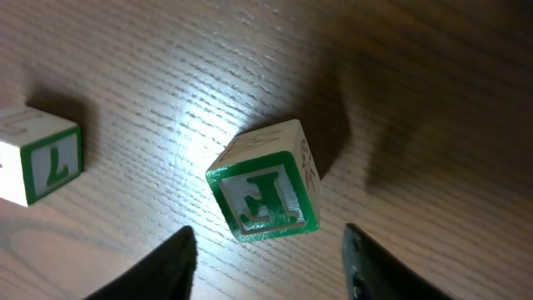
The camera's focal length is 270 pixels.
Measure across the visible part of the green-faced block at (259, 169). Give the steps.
Physical span ≈ 3.9 cm
Endpoints: (249, 133), (279, 236)
Apparent span = sqrt((279 - 249)^2 + (236 - 133)^2) = 107 px
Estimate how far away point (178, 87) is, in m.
0.109
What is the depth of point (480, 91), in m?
0.088
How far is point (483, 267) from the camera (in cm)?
11.3
